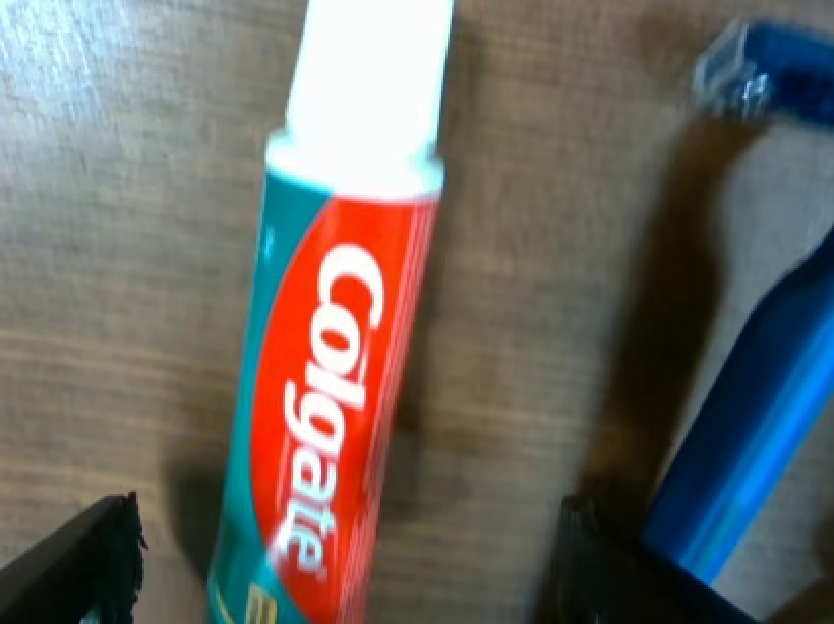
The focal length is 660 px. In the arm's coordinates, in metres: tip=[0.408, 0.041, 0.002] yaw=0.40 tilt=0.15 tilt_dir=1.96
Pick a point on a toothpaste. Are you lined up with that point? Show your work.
Toothpaste: pixel (340, 366)
Going straight down, the gripper lands at: (346, 527)
Offset right in the picture ≈ -0.001 m
Offset up in the picture ≈ 0.029 m
Picture right, in the arm's axes = (cos(yaw), sin(yaw)) = (cos(0.40), sin(0.40)) = (0.921, 0.389)
Picture up, in the arm's axes = (-sin(yaw), cos(yaw)) = (-0.389, 0.921)
Move = offset right × picture right + offset up × picture up = -0.001 × (0.921, 0.389) + 0.029 × (-0.389, 0.921) = (-0.012, 0.026) m
Target = tip + move = (0.408, 0.041) + (-0.012, 0.026) = (0.396, 0.067) m
Length of the move = √((-0.012)² + 0.026²) = 0.029 m
Lined up (within 0.02 m)? 0.029 ≥ 0.02, so no
